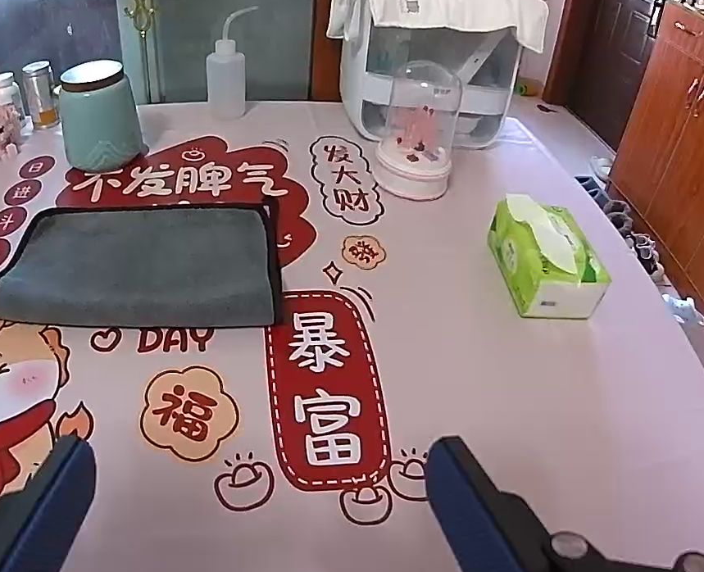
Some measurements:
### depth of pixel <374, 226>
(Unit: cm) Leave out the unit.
60.3

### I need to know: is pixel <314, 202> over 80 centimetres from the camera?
No.

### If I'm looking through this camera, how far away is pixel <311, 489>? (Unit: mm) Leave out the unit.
357

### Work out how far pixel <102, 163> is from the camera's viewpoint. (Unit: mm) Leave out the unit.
603

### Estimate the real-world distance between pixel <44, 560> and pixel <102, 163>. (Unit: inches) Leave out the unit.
25.0

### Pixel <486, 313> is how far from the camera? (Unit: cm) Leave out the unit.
52.3

